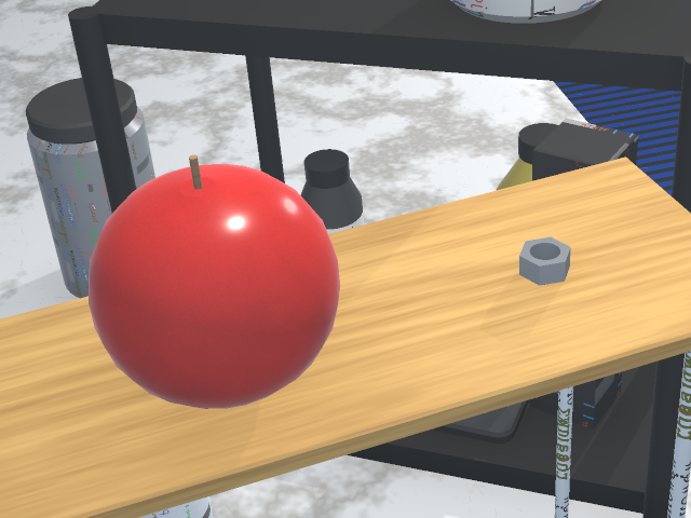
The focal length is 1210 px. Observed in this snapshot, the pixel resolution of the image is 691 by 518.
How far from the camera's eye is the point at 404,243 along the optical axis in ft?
1.47

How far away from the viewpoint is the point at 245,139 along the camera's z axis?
108.1 centimetres

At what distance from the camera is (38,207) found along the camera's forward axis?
1.01m

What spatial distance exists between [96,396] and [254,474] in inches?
2.52

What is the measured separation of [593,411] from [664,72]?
0.25m

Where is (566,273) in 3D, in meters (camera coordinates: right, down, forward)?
(0.077, 0.005, 0.422)

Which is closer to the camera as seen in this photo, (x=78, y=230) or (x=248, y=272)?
(x=248, y=272)

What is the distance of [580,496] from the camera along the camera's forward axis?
2.276 feet

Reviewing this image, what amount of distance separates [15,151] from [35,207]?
0.11m

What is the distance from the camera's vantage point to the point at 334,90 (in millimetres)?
1148

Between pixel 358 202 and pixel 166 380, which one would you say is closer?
pixel 166 380

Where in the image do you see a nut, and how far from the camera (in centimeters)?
[544, 261], 41.7 centimeters

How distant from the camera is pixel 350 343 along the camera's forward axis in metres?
0.40

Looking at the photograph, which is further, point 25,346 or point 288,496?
point 288,496

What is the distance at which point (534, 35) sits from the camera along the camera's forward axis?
1.817 ft

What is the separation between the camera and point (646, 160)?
243.3 centimetres

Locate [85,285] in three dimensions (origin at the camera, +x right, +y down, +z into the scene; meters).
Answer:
(-0.189, 0.019, 0.876)

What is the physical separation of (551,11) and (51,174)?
0.41 m
